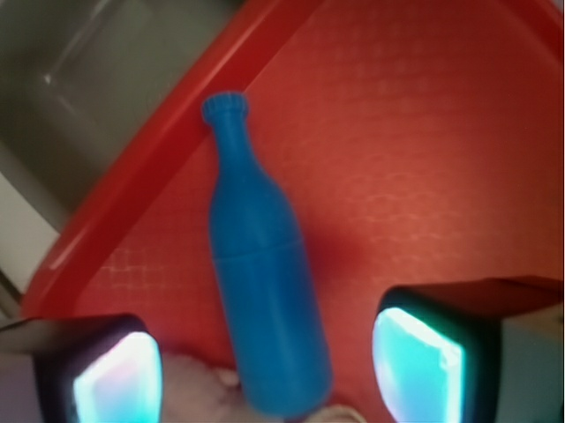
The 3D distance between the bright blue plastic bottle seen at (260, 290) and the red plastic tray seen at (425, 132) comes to 9.9cm.
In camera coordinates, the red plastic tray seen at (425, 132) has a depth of 12.6cm.
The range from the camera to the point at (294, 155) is 13.1cm.
